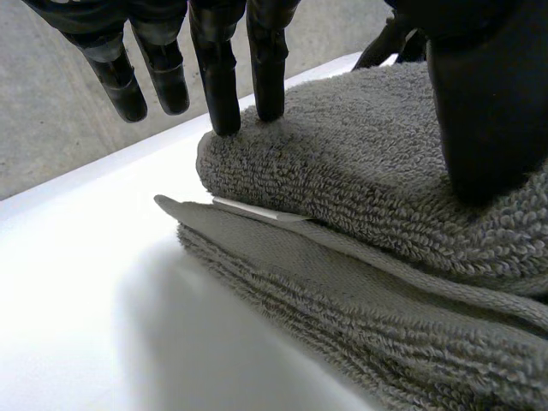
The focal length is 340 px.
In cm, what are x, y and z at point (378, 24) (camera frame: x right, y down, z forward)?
(30.0, -53.1, 96.1)

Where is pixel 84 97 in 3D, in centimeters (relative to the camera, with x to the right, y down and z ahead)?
(-32.6, -19.0, 57.0)

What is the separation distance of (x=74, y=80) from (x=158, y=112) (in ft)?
0.482

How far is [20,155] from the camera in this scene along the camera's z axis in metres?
0.535

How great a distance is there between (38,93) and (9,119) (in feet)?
0.193

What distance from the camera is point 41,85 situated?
531 millimetres

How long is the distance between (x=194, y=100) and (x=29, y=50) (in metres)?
0.275

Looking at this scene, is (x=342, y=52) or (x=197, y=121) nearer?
(x=197, y=121)

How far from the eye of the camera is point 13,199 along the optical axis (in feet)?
1.690

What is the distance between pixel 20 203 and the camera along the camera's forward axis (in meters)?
0.488

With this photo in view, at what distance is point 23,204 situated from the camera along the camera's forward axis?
1.563 feet

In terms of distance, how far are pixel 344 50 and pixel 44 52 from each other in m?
0.693

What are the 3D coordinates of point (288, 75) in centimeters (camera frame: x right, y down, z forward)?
(3.2, -32.1, 81.2)

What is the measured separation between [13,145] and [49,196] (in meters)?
0.135

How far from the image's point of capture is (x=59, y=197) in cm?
45.0

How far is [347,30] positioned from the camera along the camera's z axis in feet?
2.937

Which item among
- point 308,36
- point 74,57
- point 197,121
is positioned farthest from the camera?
point 308,36

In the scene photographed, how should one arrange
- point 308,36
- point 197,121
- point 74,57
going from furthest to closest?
point 308,36 > point 197,121 > point 74,57

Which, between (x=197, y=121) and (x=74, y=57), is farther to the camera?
(x=197, y=121)

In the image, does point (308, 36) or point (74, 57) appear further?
point (308, 36)

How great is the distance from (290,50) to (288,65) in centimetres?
3.4

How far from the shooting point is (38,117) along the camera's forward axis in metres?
0.539

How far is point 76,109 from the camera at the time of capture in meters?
0.567
